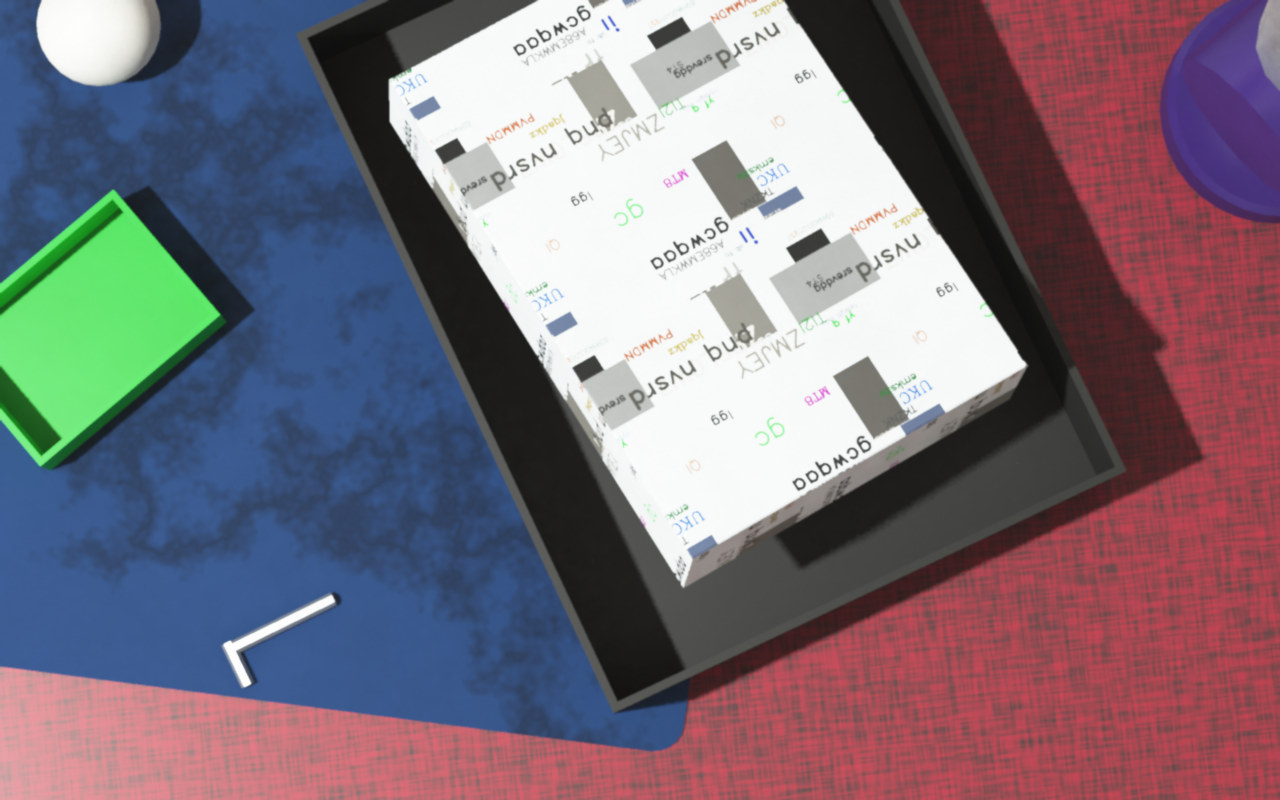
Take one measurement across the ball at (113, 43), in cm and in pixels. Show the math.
Real size ≈ 6.3 cm
Edges: (40, 43), (157, 43)
Size in the image = 157 - 40 = 117 px
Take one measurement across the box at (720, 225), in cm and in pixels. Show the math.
Real size ≈ 21.0 cm
Edges: (531, 345), (870, 131)
Size in the image = sqrt((870 - 531)^2 + (345 - 131)^2) = 401 px
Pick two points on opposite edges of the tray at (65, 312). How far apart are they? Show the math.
Real size ≈ 9.5 cm
Edges: (24, 264), (136, 397)
Size in the image = sqrt((136 - 24)^2 + (397 - 264)^2) = 174 px
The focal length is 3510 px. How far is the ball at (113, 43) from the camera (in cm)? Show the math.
Distance from the camera = focal length * real size / size in the image = 3510 * 6.3 / 117 = 189.0 cm
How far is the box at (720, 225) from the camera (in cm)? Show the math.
Distance from the camera = focal length * real size / size in the image = 3510 * 21.0 / 401 = 183.8 cm
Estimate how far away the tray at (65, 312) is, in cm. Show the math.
Distance from the camera = focal length * real size / size in the image = 3510 * 9.5 / 174 = 191.6 cm
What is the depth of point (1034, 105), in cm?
195.2
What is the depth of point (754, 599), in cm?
192.2
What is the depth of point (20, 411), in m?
1.930
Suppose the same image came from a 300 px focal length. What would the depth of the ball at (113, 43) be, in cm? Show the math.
Distance from the camera = focal length * real size / size in the image = 300 * 6.3 / 117 = 16.2 cm
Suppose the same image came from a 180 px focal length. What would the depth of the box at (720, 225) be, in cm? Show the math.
Distance from the camera = focal length * real size / size in the image = 180 * 21.0 / 401 = 9.4 cm
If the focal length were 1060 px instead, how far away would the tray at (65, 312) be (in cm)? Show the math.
Distance from the camera = focal length * real size / size in the image = 1060 * 9.5 / 174 = 57.9 cm
